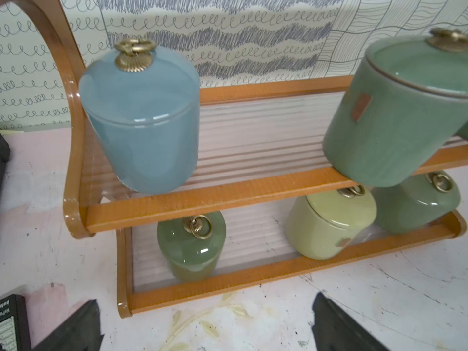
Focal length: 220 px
Operator: I need the width of the light blue canister located at <139, 87>.
a: 0.067 m
b: 0.038 m
c: 0.012 m
d: 0.021 m
Robot: a
Operator: I'd like the distance from the camera to the sage green canister located at <423, 81>.
a: 0.089 m
b: 0.133 m
Robot: b
Operator: What distance is there between the sage green canister located at <423, 81> and the light blue canister located at <139, 87>?
a: 0.169 m
b: 0.270 m
c: 0.106 m
d: 0.431 m
Robot: a
